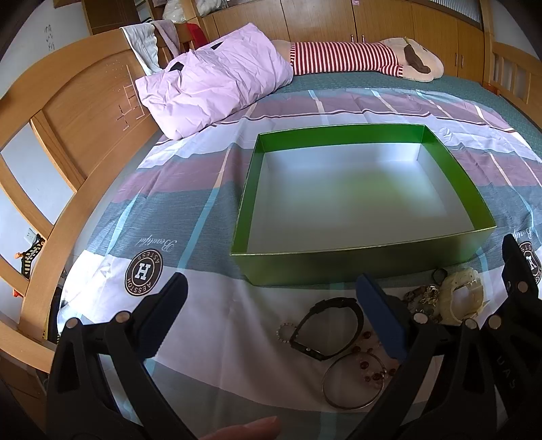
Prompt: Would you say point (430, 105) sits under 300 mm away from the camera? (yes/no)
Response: No

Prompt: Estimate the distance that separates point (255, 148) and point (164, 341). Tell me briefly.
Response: The distance is about 273 mm.

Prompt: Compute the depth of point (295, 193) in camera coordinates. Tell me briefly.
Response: Looks like 300 mm.

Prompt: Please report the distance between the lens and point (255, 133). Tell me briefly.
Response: I'd say 451 mm.

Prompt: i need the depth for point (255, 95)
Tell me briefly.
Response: That's 583 mm.

